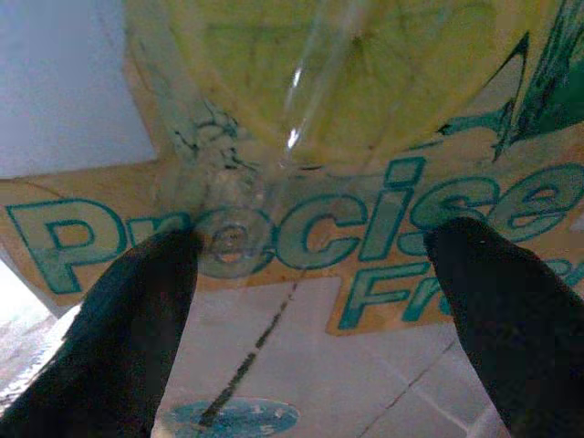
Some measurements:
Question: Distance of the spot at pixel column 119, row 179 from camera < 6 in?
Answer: Yes.

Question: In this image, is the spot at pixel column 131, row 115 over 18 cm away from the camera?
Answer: No.

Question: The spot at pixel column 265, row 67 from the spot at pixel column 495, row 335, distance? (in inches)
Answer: Straight line: 2.6 in.

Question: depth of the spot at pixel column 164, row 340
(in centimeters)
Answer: 7.4 cm, roughly.

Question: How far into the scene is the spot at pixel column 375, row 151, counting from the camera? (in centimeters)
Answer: Somewhere near 8.4 cm.

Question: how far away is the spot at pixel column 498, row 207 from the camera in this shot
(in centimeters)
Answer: That's 9.9 cm.

